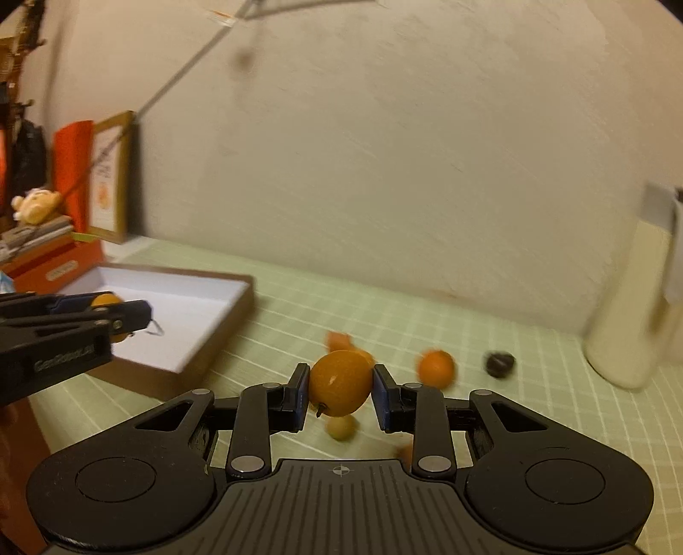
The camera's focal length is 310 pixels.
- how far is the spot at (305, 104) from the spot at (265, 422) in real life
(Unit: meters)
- Approx. 0.525m
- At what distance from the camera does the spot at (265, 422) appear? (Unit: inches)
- Approx. 2.9in
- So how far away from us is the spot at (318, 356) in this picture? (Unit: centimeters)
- Approx. 36.3cm
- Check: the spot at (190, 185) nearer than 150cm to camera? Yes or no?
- Yes
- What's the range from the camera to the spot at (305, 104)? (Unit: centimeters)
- Approx. 46.4cm
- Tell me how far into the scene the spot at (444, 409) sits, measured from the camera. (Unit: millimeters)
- Approx. 81mm
